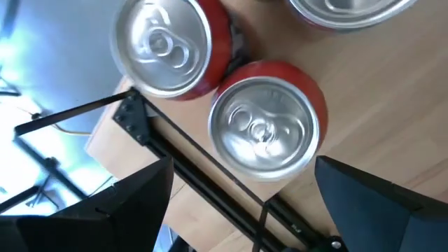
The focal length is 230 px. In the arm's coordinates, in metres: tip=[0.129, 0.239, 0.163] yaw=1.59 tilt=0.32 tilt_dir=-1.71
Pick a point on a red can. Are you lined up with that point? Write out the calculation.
Red can: pixel (262, 129)
Going straight down, the gripper lands at: (261, 139)
Error right in the picture ~ 0.000 m
Error up in the picture ~ 0.006 m
Picture right, in the arm's axes = (cos(yaw), sin(yaw)) = (cos(1.59), sin(1.59)) = (-0.019, 1.000)
Picture up, in the arm's axes = (-sin(yaw), cos(yaw)) = (-1.000, -0.019)
Move = error right * picture right + error up * picture up = 0.000 * (-0.019, 1.000) + 0.006 * (-1.000, -0.019) = (-0.006, 0.000) m
Goal = tip + move = (0.129, 0.239) + (-0.006, 0.000) = (0.123, 0.239) m
Distance to move = sqrt((-0.006)**2 + 0.000**2) = 0.006 m
Lined up (within 0.02 m)? 0.006 < 0.02, so yes
